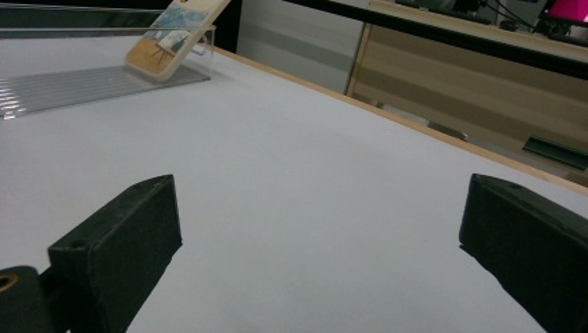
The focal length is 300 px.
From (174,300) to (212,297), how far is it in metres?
0.02

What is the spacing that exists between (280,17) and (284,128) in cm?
141.9

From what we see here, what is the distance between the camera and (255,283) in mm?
174

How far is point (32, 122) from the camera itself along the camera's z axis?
0.27 metres

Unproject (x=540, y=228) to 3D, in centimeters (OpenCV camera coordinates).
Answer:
(5.4, 1.4, 6.5)

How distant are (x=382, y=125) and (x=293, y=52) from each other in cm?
131.3

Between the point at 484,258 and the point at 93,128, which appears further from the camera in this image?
the point at 93,128

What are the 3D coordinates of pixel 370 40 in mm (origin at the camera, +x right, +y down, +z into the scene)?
(362, -584, 1402)

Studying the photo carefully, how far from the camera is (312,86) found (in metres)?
0.57

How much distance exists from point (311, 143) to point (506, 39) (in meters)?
1.17

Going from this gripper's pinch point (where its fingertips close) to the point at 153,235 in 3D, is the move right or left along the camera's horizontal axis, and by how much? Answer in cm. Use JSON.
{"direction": "left", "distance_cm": 4.4}

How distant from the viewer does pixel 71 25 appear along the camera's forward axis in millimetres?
340

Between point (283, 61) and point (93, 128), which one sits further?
point (283, 61)

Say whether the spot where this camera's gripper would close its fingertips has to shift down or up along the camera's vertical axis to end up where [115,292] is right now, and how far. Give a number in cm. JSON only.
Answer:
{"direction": "down", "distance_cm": 2.0}

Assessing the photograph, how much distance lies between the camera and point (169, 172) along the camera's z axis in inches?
9.64

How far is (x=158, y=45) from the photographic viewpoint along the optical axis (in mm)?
397

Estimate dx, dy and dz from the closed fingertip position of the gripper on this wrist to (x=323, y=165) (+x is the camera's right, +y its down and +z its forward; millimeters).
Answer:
(21, -7, 185)

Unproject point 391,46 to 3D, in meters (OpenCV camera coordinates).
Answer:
(0.447, -0.543, 1.362)

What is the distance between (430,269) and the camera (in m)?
0.21

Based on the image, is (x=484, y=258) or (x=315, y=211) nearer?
(x=484, y=258)

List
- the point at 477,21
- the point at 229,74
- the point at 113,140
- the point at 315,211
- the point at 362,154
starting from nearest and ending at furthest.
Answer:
the point at 315,211 < the point at 113,140 < the point at 362,154 < the point at 229,74 < the point at 477,21

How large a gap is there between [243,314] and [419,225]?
158 millimetres

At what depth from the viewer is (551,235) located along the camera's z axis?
0.06 meters

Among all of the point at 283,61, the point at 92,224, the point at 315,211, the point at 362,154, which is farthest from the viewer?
the point at 283,61

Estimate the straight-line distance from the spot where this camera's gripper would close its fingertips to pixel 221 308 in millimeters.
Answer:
95

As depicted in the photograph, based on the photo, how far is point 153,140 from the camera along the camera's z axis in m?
0.28
